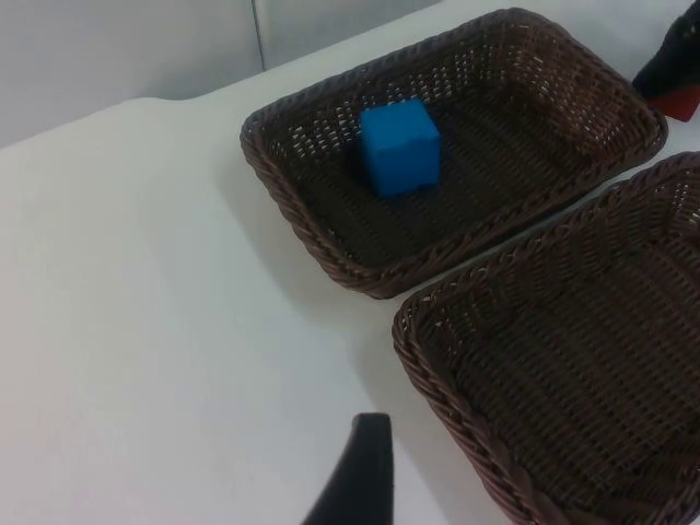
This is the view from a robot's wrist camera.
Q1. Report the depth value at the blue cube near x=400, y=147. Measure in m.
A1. 0.503 metres

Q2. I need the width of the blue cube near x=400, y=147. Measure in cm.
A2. 6.1 centimetres

